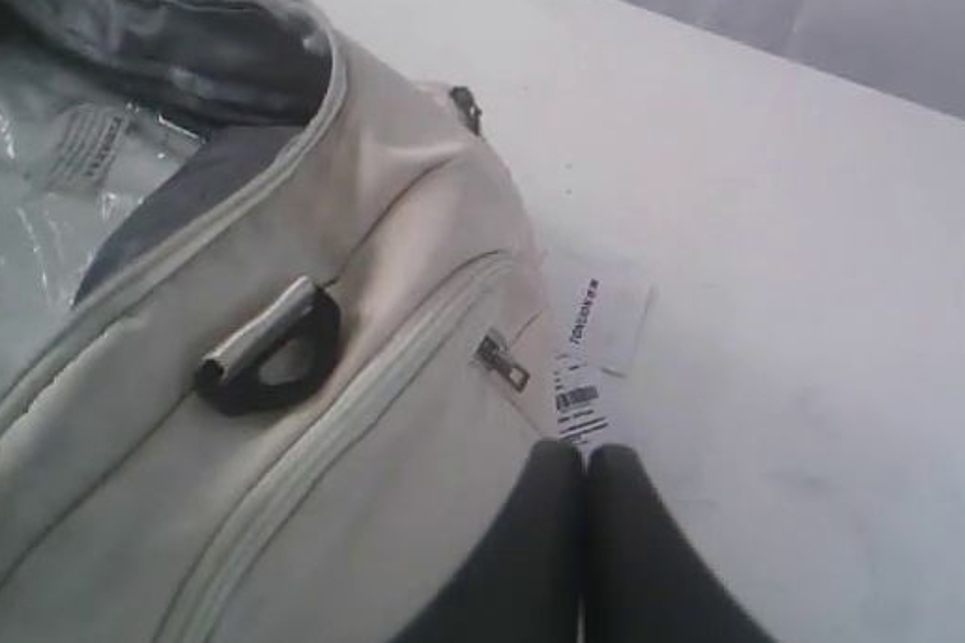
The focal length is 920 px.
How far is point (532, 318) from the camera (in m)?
0.444
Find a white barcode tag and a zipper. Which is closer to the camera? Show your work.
White barcode tag: pixel (83, 154), depth: about 42.6 cm
Zipper: pixel (270, 503), depth: about 25.3 cm
Compare the depths: 25.3 < 42.6
Closer: zipper
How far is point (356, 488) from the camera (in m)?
0.272
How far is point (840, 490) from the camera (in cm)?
49.8
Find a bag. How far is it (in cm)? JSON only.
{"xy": [270, 356], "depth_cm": 28.1}
